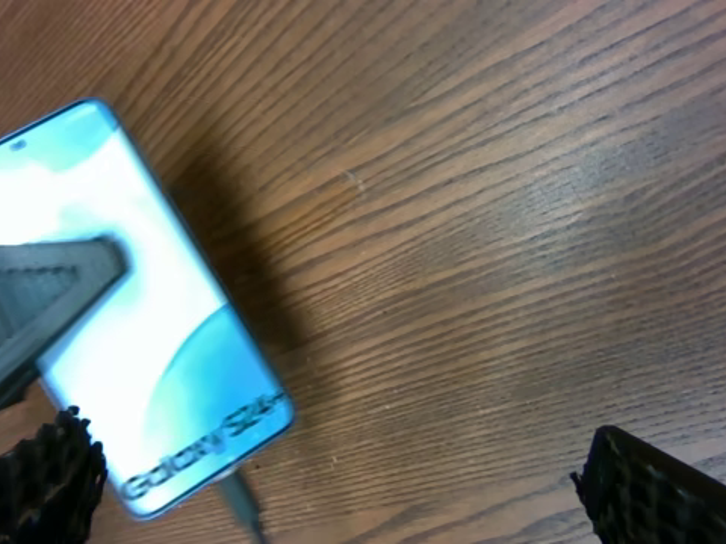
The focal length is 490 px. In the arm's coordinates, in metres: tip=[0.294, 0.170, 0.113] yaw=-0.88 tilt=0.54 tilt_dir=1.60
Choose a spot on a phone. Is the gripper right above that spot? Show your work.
Phone: pixel (159, 367)
Going straight down, the gripper lands at: (477, 325)
Error right in the image ~ -0.106 m
Error up in the image ~ -0.014 m
Image right, in the arm's axes = (cos(yaw), sin(yaw)) = (cos(-0.88), sin(-0.88)) = (0.637, -0.771)
Image up, in the arm's axes = (-sin(yaw), cos(yaw)) = (0.771, 0.637)
Move = error right * image right + error up * image up = -0.106 * (0.637, -0.771) + (-0.014) * (0.771, 0.637) = (-0.078, 0.073) m
Goal = tip + move = (0.294, 0.170) + (-0.078, 0.073) = (0.216, 0.243) m
Length of the move = sqrt((-0.078)**2 + 0.073**2) = 0.107 m
Lined up (within 0.02 m)? 0.107 >= 0.02, so no
